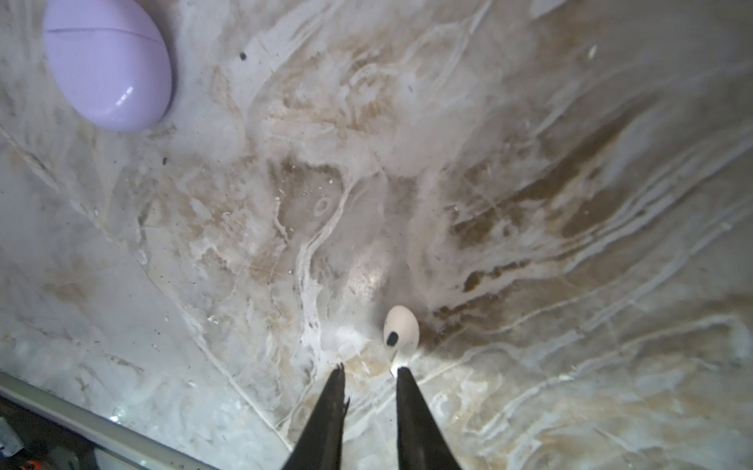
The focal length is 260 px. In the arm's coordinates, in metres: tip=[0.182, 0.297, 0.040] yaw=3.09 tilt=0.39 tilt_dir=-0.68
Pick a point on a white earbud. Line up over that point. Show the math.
White earbud: at (401, 324)
Where the gripper would land: (384, 343)
Gap right in the picture ≈ 0.007 m
Gap up in the picture ≈ 0.011 m
Picture right, in the arm's axes = (cos(yaw), sin(yaw)) = (cos(3.09), sin(3.09)) = (-0.999, 0.052)
Picture up, in the arm's axes = (-sin(yaw), cos(yaw)) = (-0.052, -0.999)
Move = gap right × picture right + gap up × picture up = 0.007 × (-0.999, 0.052) + 0.011 × (-0.052, -0.999) = (-0.008, -0.011) m
Goal = tip + move = (0.182, 0.297) + (-0.008, -0.011) = (0.174, 0.286) m
Distance to move = √((-0.008)² + (-0.011)²) = 0.014 m
Lined up before the move (within 0.02 m)? 0.014 < 0.02, so yes
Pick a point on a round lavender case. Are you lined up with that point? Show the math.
Round lavender case: at (108, 59)
Where the gripper would land: (384, 343)
Gap right in the picture ≈ -0.102 m
Gap up in the picture ≈ 0.107 m
Picture right, in the arm's axes = (cos(yaw), sin(yaw)) = (cos(3.09), sin(3.09)) = (-0.999, 0.052)
Picture up, in the arm's axes = (-sin(yaw), cos(yaw)) = (-0.052, -0.999)
Move = gap right × picture right + gap up × picture up = -0.102 × (-0.999, 0.052) + 0.107 × (-0.052, -0.999) = (0.096, -0.112) m
Goal = tip + move = (0.182, 0.297) + (0.096, -0.112) = (0.278, 0.185) m
Distance to move = √(0.096² + (-0.112)²) = 0.148 m
Lined up (within 0.02 m)? 0.148 ≥ 0.02, so no
